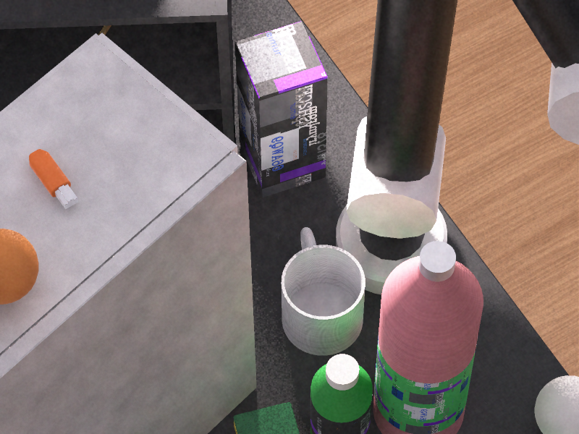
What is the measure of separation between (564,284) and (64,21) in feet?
3.763

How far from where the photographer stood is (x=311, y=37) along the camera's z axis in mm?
2152

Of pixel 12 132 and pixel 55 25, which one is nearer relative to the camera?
pixel 12 132

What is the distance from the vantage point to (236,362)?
185.8 cm

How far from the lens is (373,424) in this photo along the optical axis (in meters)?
1.933

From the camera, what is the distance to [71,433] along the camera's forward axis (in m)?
1.661

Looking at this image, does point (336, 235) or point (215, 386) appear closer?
point (215, 386)

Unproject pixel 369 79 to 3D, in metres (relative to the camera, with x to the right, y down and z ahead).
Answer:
(0.116, -0.200, 2.917)

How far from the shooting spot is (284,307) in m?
1.932

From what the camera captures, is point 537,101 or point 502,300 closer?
point 502,300

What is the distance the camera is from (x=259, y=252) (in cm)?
202.5

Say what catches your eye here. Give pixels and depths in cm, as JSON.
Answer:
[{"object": "mug", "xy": [322, 298], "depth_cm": 199.5}, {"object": "bottle", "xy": [341, 398], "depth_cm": 182.3}]

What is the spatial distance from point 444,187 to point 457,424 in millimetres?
954

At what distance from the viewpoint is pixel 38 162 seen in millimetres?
1560

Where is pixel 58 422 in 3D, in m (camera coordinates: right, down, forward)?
(-0.186, 0.165, 1.625)

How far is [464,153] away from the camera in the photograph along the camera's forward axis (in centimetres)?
285.5

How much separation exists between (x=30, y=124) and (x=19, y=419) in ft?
0.762

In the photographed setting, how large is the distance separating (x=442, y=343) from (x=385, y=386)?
0.447ft
